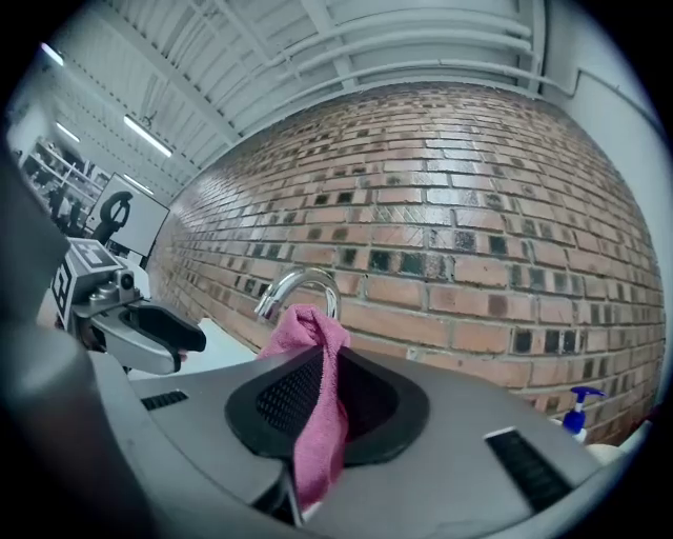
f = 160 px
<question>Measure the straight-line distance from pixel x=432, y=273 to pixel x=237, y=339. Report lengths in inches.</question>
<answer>Approximately 21.3 in.</answer>
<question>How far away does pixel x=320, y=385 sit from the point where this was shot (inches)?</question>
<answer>Approximately 3.9 in.</answer>
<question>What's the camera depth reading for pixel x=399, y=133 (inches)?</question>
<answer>About 17.9 in.</answer>
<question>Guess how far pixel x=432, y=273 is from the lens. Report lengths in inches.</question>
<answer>11.0 in from the camera.</answer>
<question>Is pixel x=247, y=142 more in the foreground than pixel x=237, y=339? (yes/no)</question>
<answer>no</answer>
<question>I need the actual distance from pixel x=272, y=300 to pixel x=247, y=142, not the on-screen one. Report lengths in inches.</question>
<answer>I get 72.4 in.</answer>
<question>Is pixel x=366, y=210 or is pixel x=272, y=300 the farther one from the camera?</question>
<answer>Looks like pixel x=366, y=210.</answer>
